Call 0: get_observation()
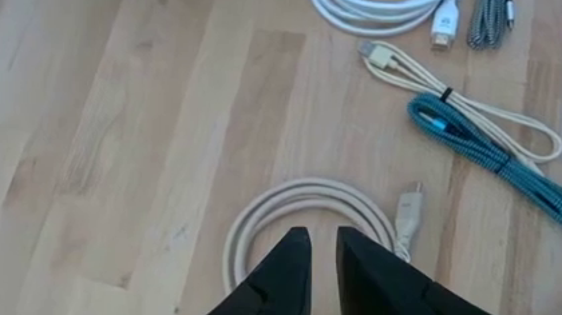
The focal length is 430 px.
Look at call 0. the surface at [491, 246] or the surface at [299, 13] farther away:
the surface at [299, 13]
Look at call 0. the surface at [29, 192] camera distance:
38.6 centimetres
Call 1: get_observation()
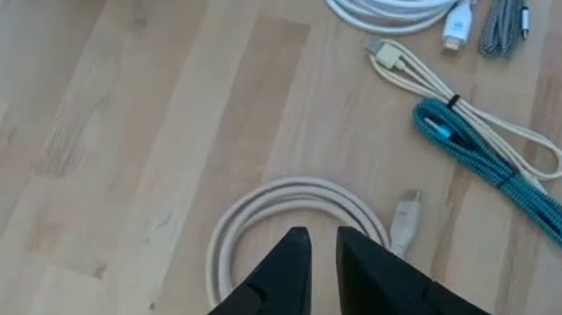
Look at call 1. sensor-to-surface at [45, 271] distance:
33.3 centimetres
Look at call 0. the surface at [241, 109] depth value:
37.9 centimetres
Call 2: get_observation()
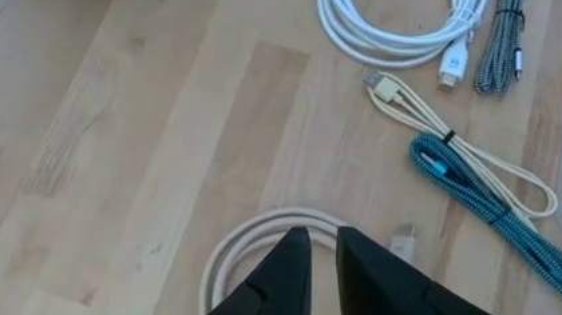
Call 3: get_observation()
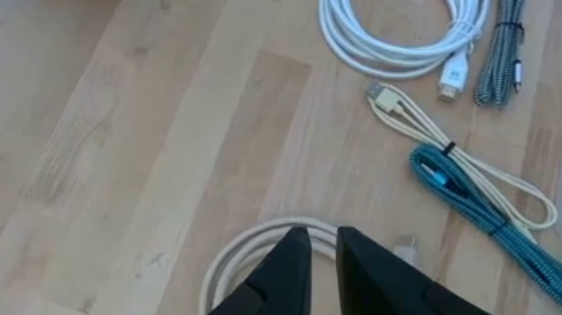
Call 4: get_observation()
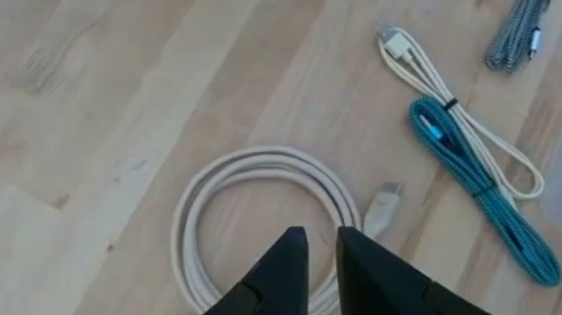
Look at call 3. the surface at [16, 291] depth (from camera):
32.2 centimetres
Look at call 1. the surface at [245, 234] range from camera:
32.6 centimetres
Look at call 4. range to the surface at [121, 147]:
32.6 centimetres
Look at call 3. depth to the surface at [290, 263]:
8.3 centimetres
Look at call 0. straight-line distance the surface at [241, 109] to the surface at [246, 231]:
10.9 centimetres
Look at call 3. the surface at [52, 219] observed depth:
33.9 centimetres
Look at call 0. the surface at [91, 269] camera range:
35.8 centimetres
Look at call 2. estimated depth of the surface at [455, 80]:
35.6 centimetres
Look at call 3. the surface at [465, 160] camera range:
34.0 centimetres
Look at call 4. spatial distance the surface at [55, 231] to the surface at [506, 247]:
33.2 centimetres
